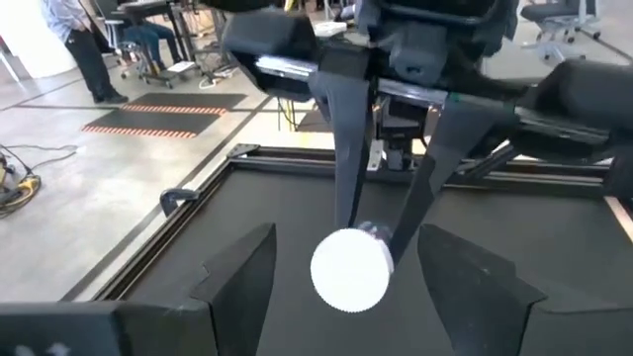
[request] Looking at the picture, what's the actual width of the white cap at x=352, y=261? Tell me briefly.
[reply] That'd be about 26 millimetres.
